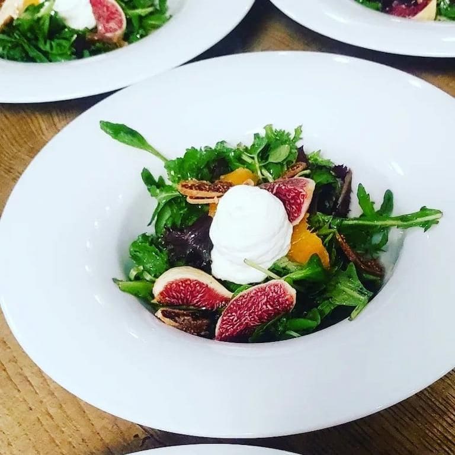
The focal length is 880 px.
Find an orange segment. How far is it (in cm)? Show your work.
Location: (307, 245)
Endpoints: (294, 226), (326, 268)
Span in the image = √((326 − 294)² + (268 − 226)²) = 53 px
Physical span ≈ 2.9 cm
Depth = focal length × physical span / span in the image = 880 × 2.9 / 53 = 48.2 cm
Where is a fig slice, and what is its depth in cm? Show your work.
Location: (254, 310)
Endpoints: (215, 335), (291, 286)
Span in the image = √((291 − 215)² + (335 − 286)²) = 90 px
Physical span ≈ 4.8 cm
Depth = focal length × physical span / span in the image = 880 × 4.8 / 90 = 46.9 cm
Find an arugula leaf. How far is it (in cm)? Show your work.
Location: (393, 221)
Endpoints: (330, 223), (442, 214)
Span in the image = √((442 − 330)² + (223 − 214)²) = 112 px
Physical span ≈ 6.1 cm
Depth = focal length × physical span / span in the image = 880 × 6.1 / 112 = 47.9 cm
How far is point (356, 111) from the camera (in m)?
0.559
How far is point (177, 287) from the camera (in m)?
0.487
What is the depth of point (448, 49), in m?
0.586
